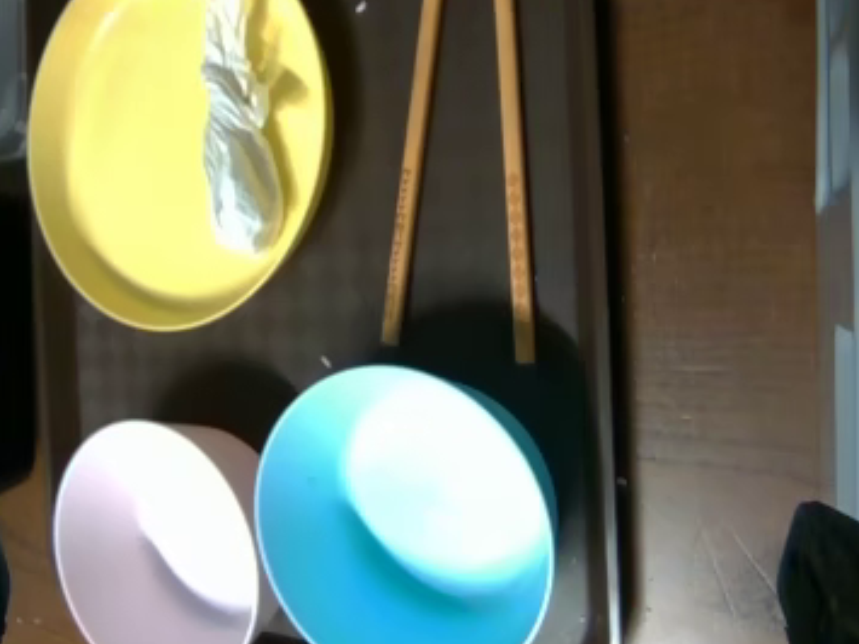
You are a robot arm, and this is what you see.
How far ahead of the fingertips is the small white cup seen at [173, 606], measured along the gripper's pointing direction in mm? 210 millimeters
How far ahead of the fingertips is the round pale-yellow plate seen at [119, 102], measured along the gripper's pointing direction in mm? 329 millimeters
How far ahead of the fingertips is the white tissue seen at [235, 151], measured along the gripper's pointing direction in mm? 258 millimeters
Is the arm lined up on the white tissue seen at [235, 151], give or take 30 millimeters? No
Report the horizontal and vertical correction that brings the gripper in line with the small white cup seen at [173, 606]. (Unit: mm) Left: 101 millimeters, down: 228 millimeters
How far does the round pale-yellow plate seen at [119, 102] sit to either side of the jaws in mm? Left: 133 millimeters
